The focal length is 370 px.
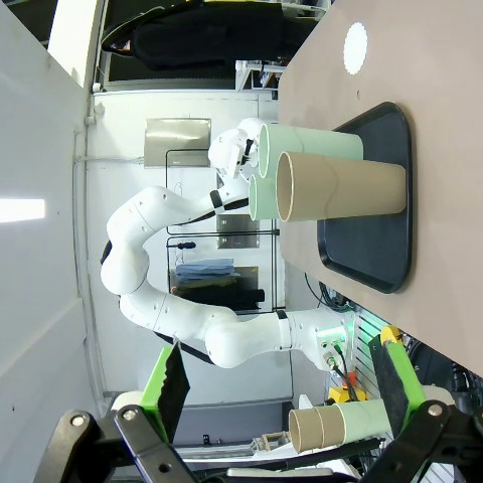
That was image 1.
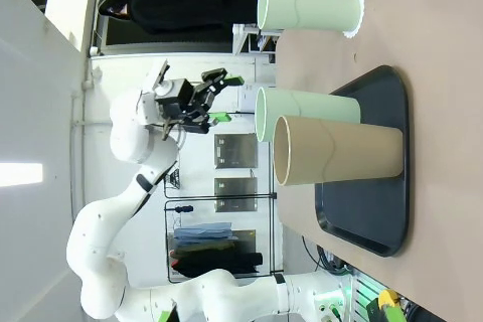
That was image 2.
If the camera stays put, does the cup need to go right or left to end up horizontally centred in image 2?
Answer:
left
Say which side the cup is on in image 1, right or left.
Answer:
right
